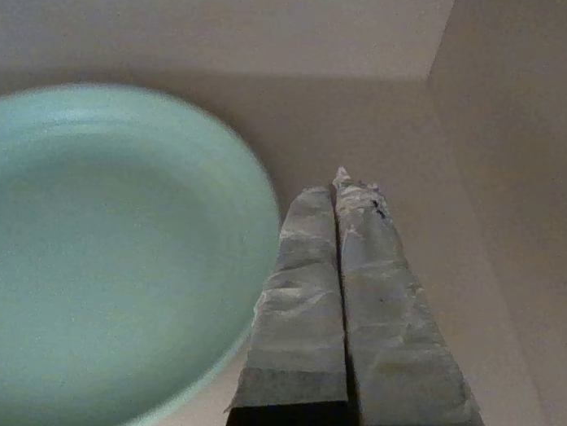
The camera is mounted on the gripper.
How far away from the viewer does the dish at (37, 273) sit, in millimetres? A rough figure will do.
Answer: 258
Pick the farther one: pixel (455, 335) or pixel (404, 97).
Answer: pixel (404, 97)
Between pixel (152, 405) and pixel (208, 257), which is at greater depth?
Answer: pixel (208, 257)
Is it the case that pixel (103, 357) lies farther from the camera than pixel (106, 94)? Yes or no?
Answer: No
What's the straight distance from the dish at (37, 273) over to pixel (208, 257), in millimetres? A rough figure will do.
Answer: 84
